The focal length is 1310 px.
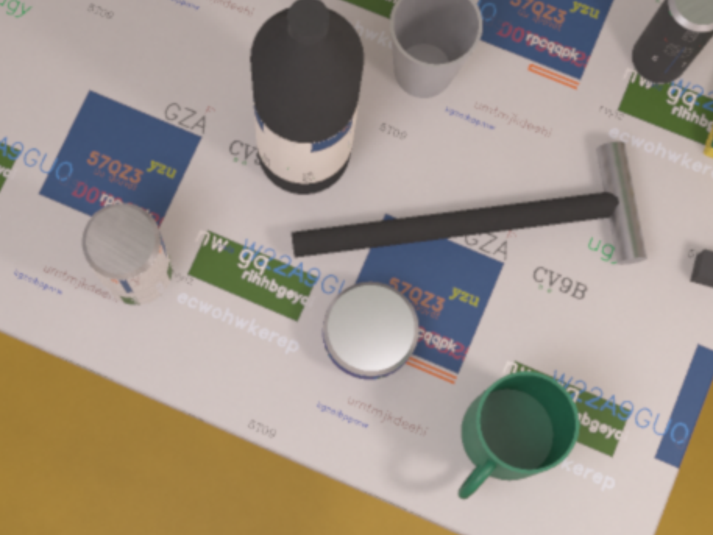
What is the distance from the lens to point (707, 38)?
1.160m

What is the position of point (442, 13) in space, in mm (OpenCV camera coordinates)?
(77, -231, 1203)

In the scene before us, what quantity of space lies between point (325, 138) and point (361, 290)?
16.6 centimetres

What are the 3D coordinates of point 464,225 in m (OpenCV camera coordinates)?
(0.097, -0.038, 1.202)

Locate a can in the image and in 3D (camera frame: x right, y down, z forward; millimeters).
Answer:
[127, 253], at (-191, -12, 1082)

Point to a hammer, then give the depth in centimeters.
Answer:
(501, 219), 120.4 centimeters

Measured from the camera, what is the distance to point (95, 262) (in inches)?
42.47

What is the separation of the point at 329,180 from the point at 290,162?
7.9 cm

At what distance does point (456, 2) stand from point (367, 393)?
1.176 ft

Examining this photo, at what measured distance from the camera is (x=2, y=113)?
4.034 feet

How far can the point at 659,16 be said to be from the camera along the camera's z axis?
1173 mm

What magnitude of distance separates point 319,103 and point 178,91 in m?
0.289

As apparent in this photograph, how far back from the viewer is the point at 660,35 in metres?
1.180

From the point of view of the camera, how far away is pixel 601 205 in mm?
1211

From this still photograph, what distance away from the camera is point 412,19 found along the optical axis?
120.8 centimetres

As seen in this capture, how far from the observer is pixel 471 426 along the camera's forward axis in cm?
111.4

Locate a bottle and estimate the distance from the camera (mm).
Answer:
(306, 95), 987 mm

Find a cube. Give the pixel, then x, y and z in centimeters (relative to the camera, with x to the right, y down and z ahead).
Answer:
[710, 269], at (31.6, 0.2, 120.3)
